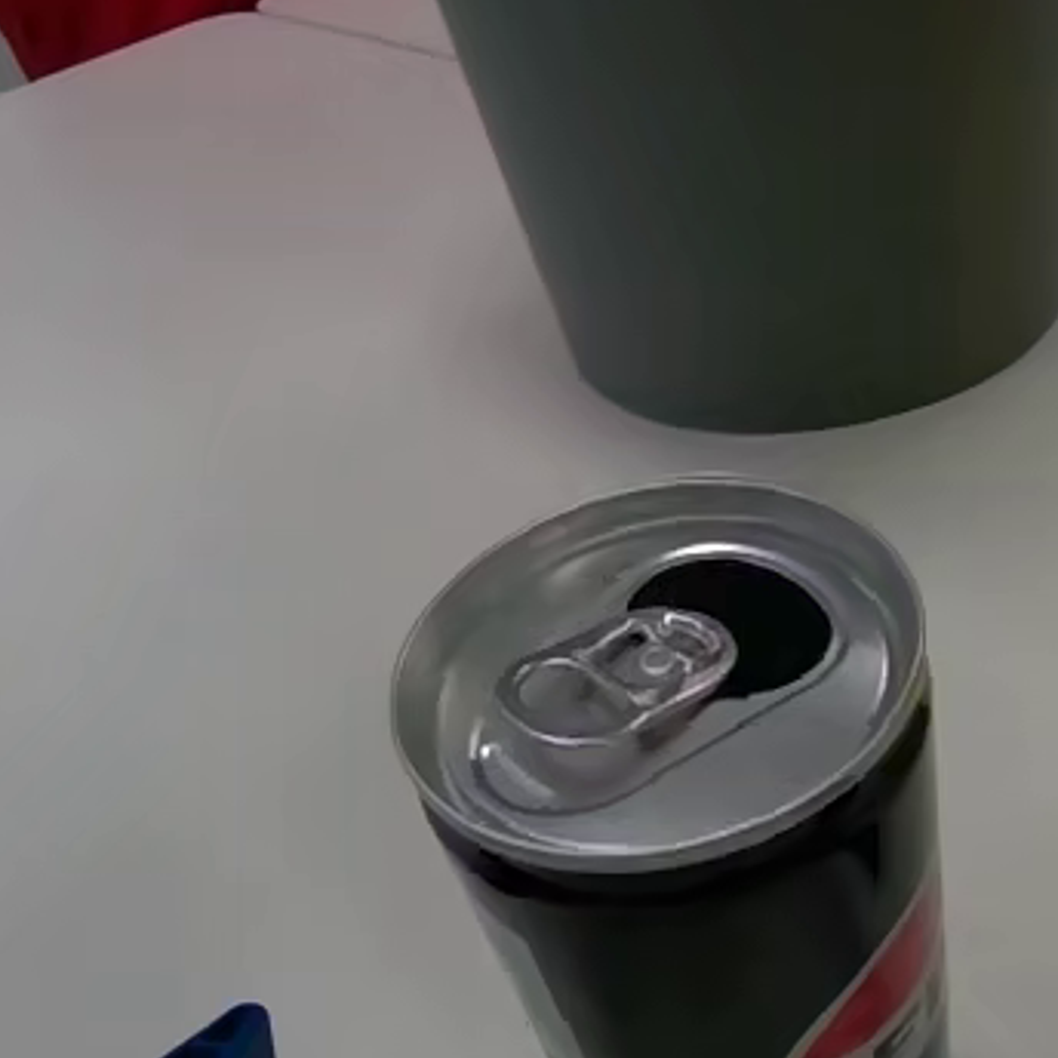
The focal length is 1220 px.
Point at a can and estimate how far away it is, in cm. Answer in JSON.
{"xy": [678, 893], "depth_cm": 10.2}
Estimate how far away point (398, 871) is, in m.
0.23
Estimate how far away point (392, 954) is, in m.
0.22
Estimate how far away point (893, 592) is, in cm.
11.8
